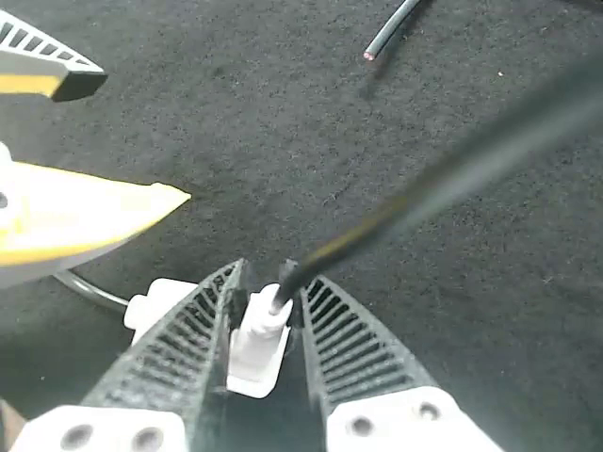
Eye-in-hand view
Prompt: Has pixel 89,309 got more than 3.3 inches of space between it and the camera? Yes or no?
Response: Yes.

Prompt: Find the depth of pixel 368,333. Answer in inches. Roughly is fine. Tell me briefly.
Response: Estimated at 4 inches.

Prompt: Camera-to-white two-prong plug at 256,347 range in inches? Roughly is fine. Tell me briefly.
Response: 5 inches.

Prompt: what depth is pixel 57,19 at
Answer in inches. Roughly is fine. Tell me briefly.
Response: Looks like 7 inches.

